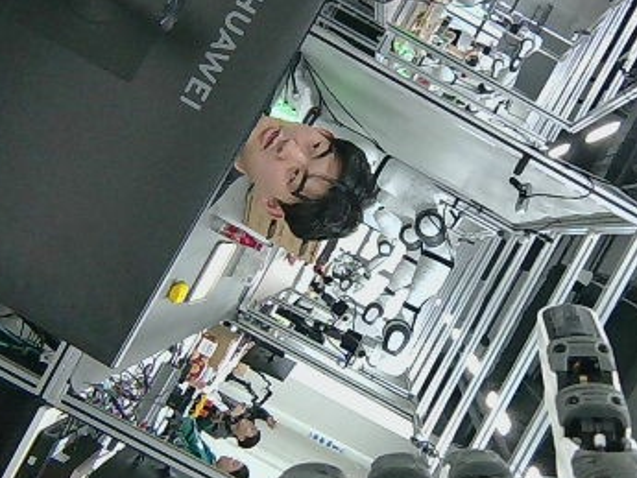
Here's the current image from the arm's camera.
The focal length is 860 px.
what's the real distance the spot at pixel x=52, y=78 to the spot at pixel x=34, y=373
I need it in millimetres. Number only. 1752
what's the real distance the spot at pixel x=54, y=460 to the spot at pixel x=82, y=215
I need it in millimetres. Number only. 1867
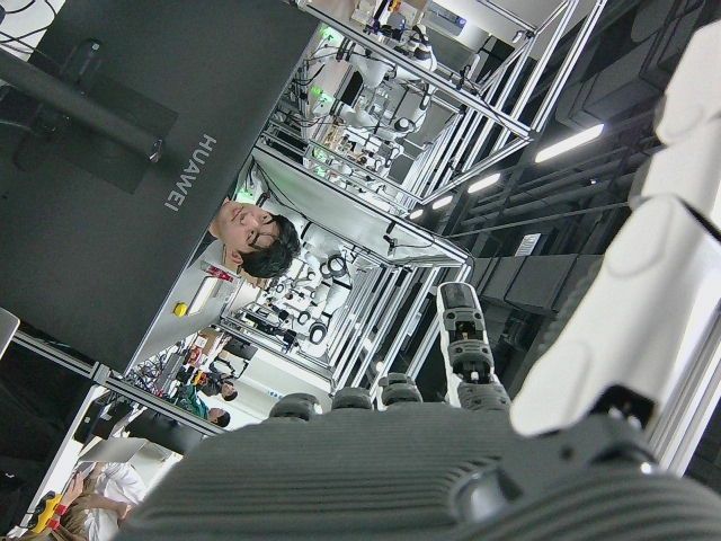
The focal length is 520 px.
what's the real distance the spot at pixel x=234, y=148 to the spot at pixel x=91, y=249
I need it in millimetres. Number only. 224
what's the real distance the spot at pixel x=457, y=89 to the spot at pixel x=23, y=234
I need it in millimetres. Number only. 1939
